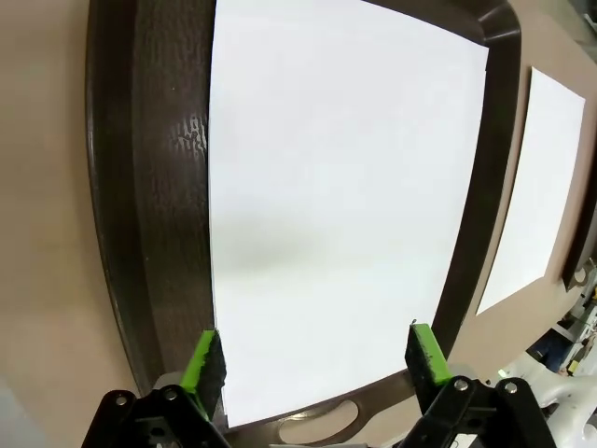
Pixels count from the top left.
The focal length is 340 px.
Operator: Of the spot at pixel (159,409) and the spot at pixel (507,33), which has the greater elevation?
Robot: the spot at pixel (159,409)
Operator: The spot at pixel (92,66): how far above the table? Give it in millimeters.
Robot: approx. 32 mm
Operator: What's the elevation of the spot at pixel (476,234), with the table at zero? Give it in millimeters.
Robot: approx. 20 mm
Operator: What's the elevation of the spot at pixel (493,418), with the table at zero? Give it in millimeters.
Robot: approx. 155 mm
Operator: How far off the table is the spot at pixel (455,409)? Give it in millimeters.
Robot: approx. 147 mm
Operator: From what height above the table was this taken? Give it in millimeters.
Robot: approx. 175 mm
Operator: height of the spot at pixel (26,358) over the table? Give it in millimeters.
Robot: approx. 0 mm
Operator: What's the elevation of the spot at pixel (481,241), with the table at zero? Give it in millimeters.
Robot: approx. 25 mm
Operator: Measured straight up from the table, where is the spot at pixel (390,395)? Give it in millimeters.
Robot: approx. 17 mm
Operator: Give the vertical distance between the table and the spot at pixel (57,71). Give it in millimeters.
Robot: approx. 0 mm
